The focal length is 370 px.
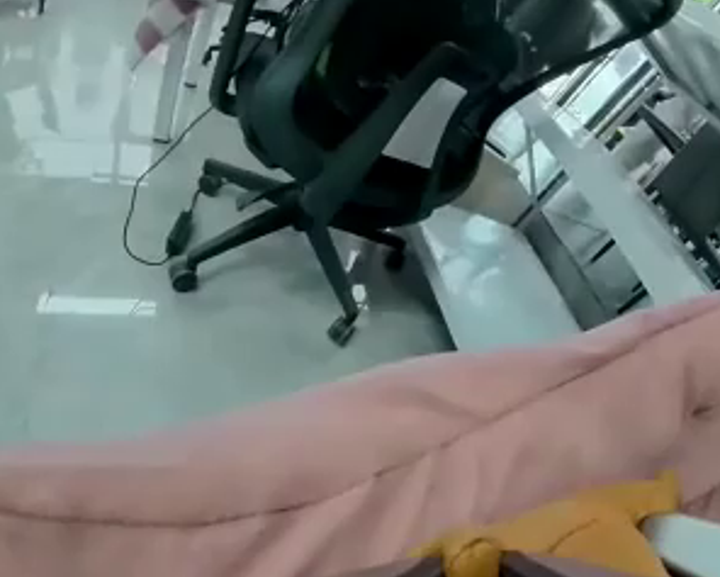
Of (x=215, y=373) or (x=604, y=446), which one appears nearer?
(x=604, y=446)

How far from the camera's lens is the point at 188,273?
83.5 centimetres

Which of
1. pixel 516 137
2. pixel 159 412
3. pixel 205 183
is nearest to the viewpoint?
pixel 159 412

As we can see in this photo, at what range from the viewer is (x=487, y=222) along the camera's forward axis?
4.407 ft

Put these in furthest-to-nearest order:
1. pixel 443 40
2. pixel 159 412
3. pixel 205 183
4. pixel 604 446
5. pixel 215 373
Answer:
pixel 205 183, pixel 215 373, pixel 159 412, pixel 443 40, pixel 604 446

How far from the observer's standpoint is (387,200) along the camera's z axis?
69.3 centimetres

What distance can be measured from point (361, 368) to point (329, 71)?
0.64 metres

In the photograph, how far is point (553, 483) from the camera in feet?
0.48

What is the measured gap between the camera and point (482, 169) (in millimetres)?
1254

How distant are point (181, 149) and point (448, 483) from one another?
1321 millimetres

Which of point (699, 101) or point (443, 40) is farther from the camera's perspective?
point (699, 101)

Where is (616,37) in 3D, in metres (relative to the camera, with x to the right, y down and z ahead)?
(0.393, -0.457, 0.482)

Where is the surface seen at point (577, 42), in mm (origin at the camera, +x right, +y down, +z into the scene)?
(326, -432, 501)

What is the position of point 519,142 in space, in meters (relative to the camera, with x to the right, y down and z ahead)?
(0.574, -0.583, 1.299)

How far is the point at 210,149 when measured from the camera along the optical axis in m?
1.24

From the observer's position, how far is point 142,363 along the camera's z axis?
710mm

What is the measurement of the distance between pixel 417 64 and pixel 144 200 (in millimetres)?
799

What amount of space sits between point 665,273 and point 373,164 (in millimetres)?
515

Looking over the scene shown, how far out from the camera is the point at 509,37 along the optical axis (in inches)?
19.58

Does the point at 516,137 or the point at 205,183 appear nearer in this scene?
the point at 205,183

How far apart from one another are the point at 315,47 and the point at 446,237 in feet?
2.37

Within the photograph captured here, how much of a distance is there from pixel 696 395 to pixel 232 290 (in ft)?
3.00

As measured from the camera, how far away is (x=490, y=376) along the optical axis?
6.77 inches
